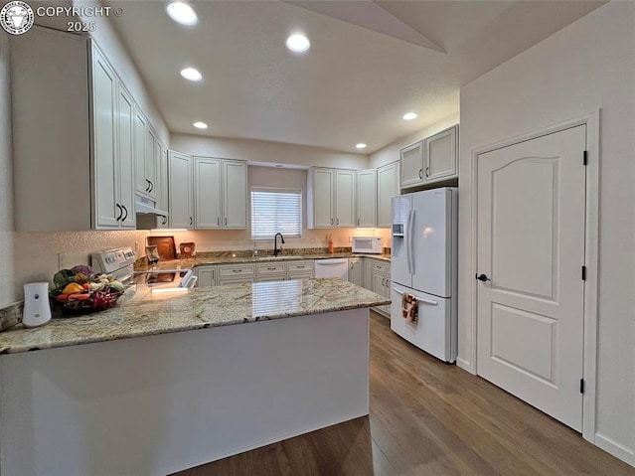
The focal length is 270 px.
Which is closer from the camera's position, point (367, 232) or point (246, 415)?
point (246, 415)

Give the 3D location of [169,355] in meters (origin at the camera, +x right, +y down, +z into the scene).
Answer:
(-0.82, 0.65, 1.46)

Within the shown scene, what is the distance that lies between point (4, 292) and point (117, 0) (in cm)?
177

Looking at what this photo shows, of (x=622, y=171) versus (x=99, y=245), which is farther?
(x=99, y=245)

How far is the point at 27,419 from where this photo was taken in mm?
1227

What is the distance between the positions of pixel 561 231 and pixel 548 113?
0.87 m

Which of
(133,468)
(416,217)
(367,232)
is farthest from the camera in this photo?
(367,232)

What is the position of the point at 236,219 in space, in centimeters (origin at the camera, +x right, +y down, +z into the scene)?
(-131, -30, 428)

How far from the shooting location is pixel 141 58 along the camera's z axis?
2.16 m

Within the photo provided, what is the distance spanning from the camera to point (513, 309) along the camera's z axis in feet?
7.21

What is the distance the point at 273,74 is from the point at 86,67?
1424 millimetres

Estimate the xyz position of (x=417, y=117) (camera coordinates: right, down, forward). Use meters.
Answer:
(1.30, -1.56, 3.45)

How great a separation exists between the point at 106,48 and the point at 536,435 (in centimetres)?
376

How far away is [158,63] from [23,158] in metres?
1.38

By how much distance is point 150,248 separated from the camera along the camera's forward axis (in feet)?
11.7

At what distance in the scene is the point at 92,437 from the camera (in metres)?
1.34

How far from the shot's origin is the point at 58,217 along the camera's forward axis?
1408mm

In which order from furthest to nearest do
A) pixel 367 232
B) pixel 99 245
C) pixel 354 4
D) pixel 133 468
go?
1. pixel 367 232
2. pixel 99 245
3. pixel 354 4
4. pixel 133 468

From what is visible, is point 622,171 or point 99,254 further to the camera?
point 99,254

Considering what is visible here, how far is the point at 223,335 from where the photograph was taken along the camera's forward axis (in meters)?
1.57

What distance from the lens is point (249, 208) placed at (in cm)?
456

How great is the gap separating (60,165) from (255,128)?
8.92ft

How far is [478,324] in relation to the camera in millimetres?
2493
